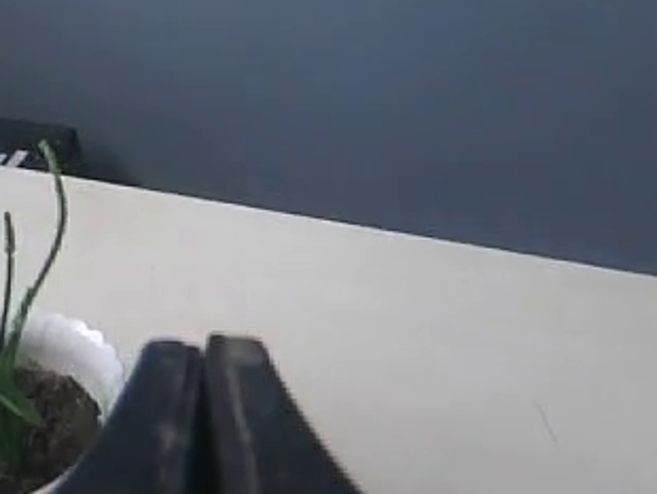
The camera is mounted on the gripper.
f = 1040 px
In this image, the spot at pixel (441,47) is behind the spot at pixel (126,412) by roughly 803 mm.
Measured from the camera, the spot at pixel (314,111) is 1011 mm away.
The spot at pixel (441,406) sits 604 mm from the camera.
Straight-line distance, the spot at pixel (126,412) to the spot at pixel (295,134): 952 mm.
Of the spot at pixel (586,66) and the spot at pixel (295,134), the camera is farther from the spot at pixel (295,134).
The range from the camera to the spot at pixel (265,408) is 100 mm.
